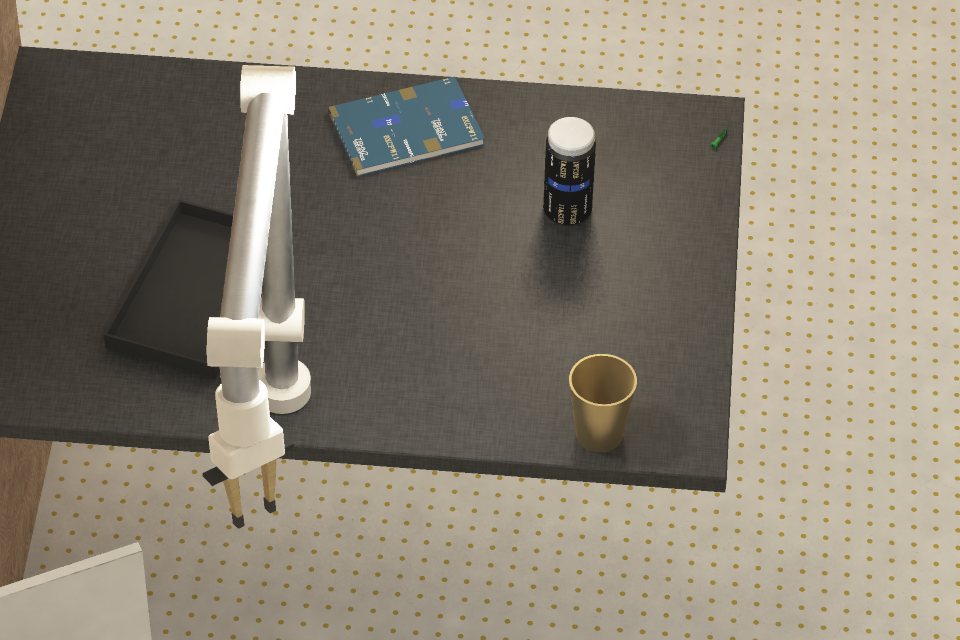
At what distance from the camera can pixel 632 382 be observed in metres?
4.156

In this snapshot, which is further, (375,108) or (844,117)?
(844,117)

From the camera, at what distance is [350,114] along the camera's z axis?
456.7 cm

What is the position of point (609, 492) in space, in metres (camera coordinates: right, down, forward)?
(0.199, 0.265, 5.127)

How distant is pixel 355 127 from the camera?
455.1 cm

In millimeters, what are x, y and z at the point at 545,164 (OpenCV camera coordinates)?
(86, -205, 4400)

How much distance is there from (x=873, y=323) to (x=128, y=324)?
4.907 feet

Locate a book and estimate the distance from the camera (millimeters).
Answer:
(406, 126), 4554 millimeters

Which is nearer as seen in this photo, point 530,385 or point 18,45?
point 530,385

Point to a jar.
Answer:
(569, 171)

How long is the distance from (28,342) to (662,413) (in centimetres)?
82.2

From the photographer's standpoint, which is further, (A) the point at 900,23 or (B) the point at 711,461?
(A) the point at 900,23

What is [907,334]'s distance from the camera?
5343 millimetres

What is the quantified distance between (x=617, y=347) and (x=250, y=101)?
725mm

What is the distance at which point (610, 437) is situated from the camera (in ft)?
13.715

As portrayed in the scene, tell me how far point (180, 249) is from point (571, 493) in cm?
95.9

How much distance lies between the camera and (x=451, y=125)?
4556 millimetres

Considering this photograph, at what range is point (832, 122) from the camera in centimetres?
564.7

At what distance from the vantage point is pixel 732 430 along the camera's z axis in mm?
5210
